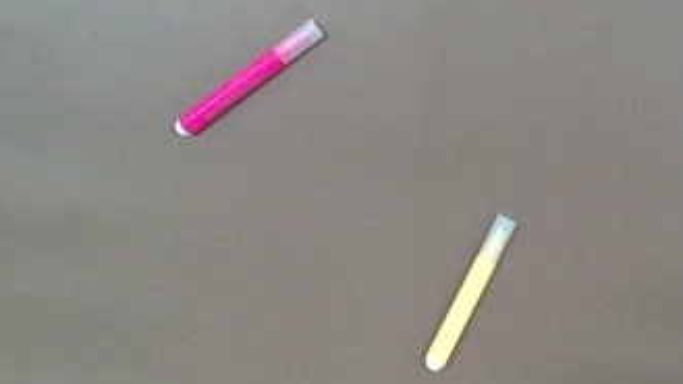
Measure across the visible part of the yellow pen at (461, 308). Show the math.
Actual size ≈ 13.3 cm
Endpoints: (431, 370), (507, 218)
Apparent size = √((507 − 431)² + (370 − 218)²) = 170 px
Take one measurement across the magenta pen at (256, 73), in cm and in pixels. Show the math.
Actual size ≈ 13.4 cm
Endpoints: (177, 133), (318, 28)
Apparent size = √((318 − 177)² + (133 − 28)²) = 176 px
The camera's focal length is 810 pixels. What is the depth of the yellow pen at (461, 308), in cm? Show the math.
Distance = focal length × actual size / apparent size = 810 × 13.3 / 170 = 63.4 cm
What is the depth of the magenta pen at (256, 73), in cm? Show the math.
Distance = focal length × actual size / apparent size = 810 × 13.4 / 176 = 61.7 cm
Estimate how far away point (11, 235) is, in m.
0.639
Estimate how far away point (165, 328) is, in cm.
64.2
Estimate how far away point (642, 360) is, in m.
0.611
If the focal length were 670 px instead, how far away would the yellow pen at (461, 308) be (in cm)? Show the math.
Distance = focal length × actual size / apparent size = 670 × 13.3 / 170 = 52.4 cm
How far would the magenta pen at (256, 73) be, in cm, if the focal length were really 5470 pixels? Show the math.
Distance = focal length × actual size / apparent size = 5470 × 13.4 / 176 = 416.5 cm
